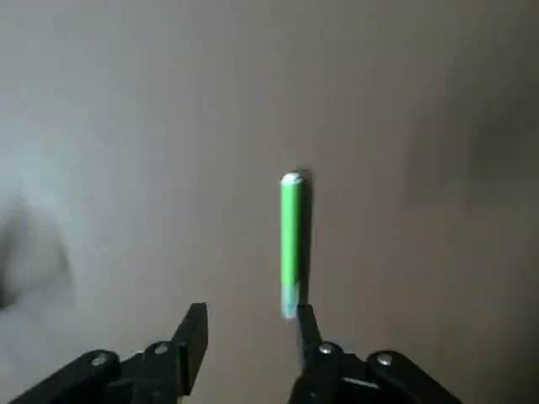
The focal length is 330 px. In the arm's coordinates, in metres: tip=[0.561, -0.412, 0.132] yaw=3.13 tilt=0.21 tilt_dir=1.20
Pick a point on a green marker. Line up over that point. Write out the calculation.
Green marker: at (292, 181)
Going straight down, the gripper lands at: (271, 224)
Offset right in the picture ~ 0.017 m
Offset up in the picture ~ 0.039 m
Picture right, in the arm's axes = (cos(yaw), sin(yaw)) = (cos(3.13), sin(3.13)) = (-1.000, 0.012)
Picture up, in the arm's axes = (-sin(yaw), cos(yaw)) = (-0.012, -1.000)
Move = offset right * picture right + offset up * picture up = 0.017 * (-1.000, 0.012) + 0.039 * (-0.012, -1.000) = (-0.017, -0.039) m
New position = tip + move = (0.561, -0.412) + (-0.017, -0.039) = (0.544, -0.451) m
Length of the move = sqrt((-0.017)**2 + (-0.039)**2) = 0.043 m
Already lined up (within 0.02 m)? 0.043 >= 0.02, so no
